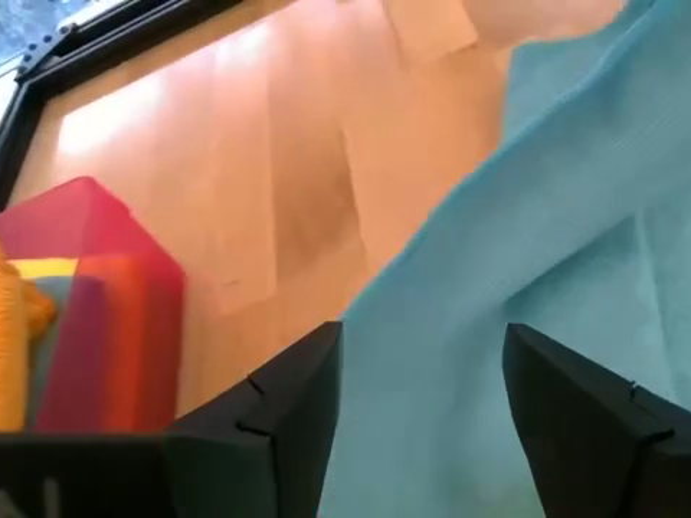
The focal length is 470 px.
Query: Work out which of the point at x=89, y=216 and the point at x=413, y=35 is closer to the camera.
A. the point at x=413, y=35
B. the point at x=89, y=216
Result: B.
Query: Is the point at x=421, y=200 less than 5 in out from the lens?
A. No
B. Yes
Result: A.
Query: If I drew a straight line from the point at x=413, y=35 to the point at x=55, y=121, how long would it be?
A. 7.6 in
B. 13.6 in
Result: B.
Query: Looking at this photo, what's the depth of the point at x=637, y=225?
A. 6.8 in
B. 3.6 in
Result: A.
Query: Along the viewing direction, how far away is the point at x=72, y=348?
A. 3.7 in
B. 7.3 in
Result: B.
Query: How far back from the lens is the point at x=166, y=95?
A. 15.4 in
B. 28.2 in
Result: A.
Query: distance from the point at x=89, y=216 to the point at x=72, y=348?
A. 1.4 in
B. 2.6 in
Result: B.
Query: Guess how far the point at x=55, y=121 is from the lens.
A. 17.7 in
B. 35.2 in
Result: A.
